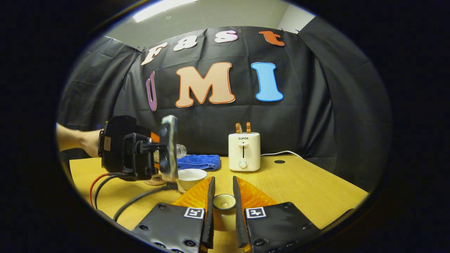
The vector from the white teacup seen at (191, 176) to the white toaster seen at (244, 142) has a length of 23 centimeters.
From the image, the width of the white toaster seen at (244, 142) is estimated at 12 centimeters.
For the white toaster seen at (244, 142) versus the white teacup seen at (191, 176), the deeper object is the white toaster.
